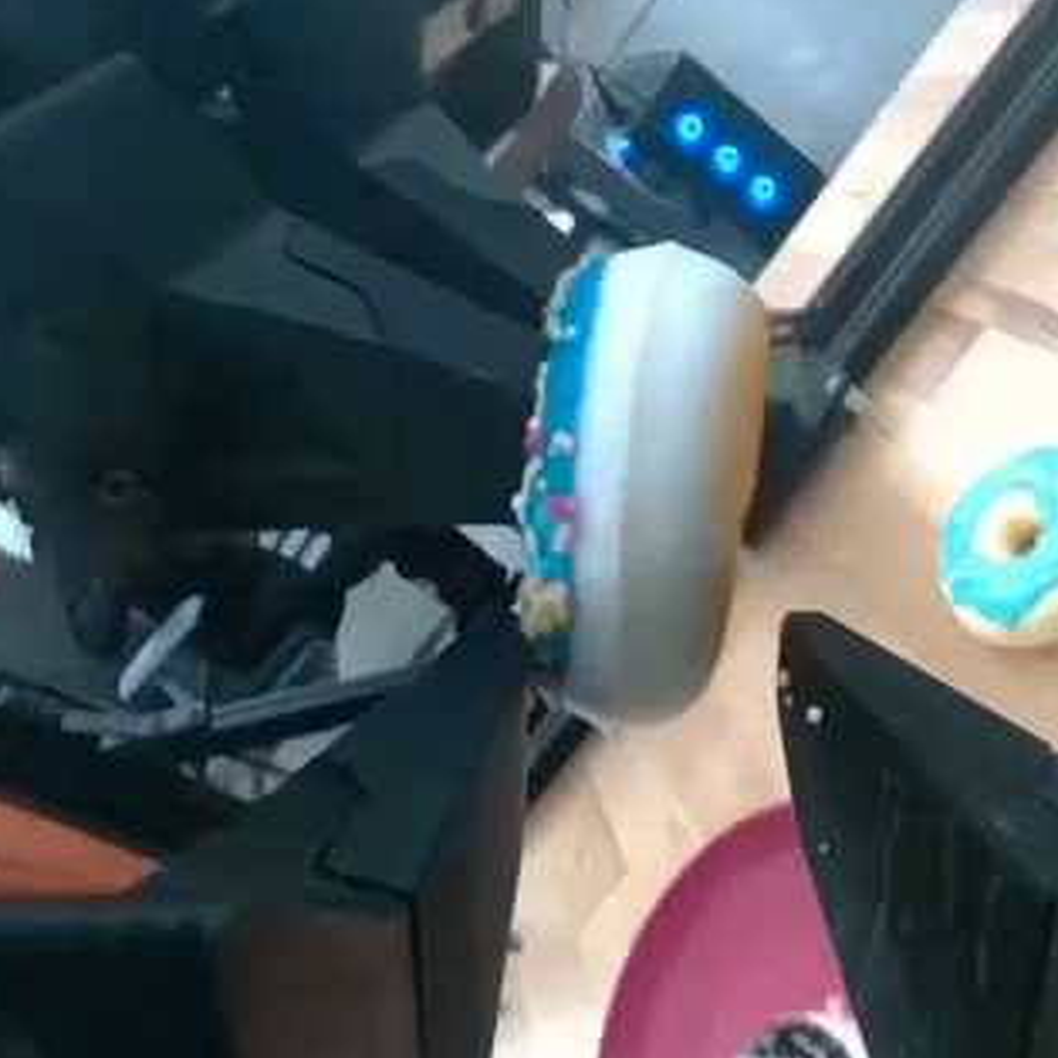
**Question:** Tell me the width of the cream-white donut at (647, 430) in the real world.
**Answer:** 2.1 cm

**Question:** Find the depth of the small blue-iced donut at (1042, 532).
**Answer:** 42.1 cm

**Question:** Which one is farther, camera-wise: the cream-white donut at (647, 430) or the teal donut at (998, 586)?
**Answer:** the teal donut

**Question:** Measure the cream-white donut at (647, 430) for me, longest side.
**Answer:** 4.6 cm

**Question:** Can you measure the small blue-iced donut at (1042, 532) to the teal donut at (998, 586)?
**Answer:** 2.7 cm

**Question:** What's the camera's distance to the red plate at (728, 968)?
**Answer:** 46.6 cm

